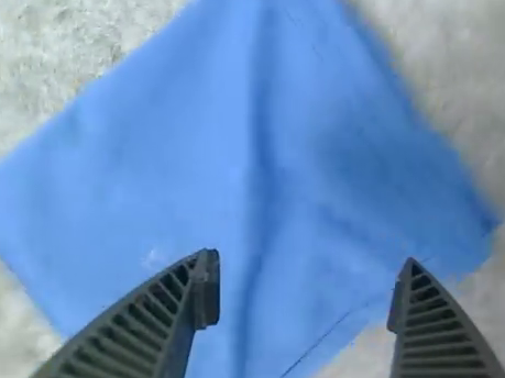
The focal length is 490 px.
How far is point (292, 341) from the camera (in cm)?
21.2
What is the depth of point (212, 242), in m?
0.212
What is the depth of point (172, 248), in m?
0.213
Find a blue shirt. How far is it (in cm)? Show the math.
Location: (245, 163)
Edges: (59, 332), (402, 81)
Apparent span = √((402 - 59)² + (332 - 81)²) = 425 px
Physical span ≈ 18.2 cm
Distance from the camera = focal length × physical span / apparent span = 490 × 18.2 / 425 = 21.0 cm
